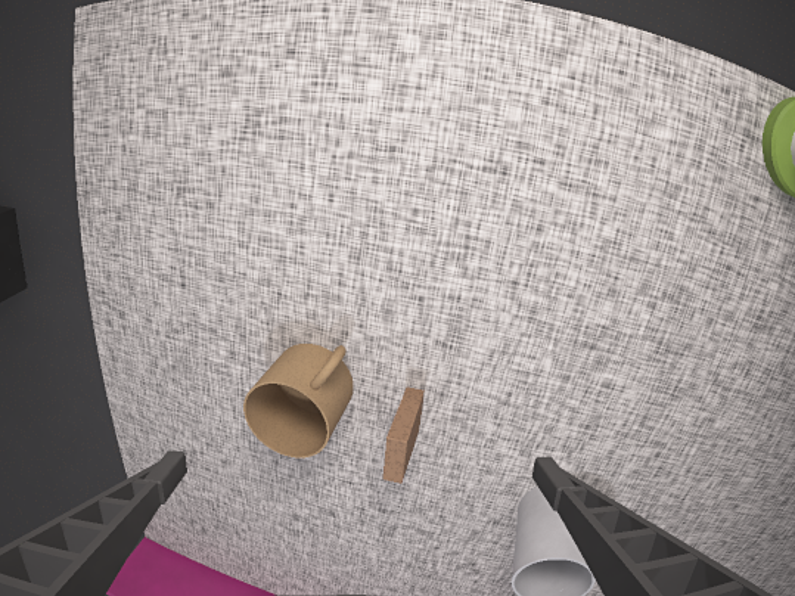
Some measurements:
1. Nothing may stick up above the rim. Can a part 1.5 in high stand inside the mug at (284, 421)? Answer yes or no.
Yes.
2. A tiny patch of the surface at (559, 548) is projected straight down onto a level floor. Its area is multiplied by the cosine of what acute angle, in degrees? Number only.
90
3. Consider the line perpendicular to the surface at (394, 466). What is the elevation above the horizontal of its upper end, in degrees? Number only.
89
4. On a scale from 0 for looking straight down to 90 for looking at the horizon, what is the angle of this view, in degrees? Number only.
26
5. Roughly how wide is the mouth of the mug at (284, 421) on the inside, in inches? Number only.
3.4
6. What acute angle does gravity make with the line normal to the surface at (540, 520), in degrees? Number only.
90
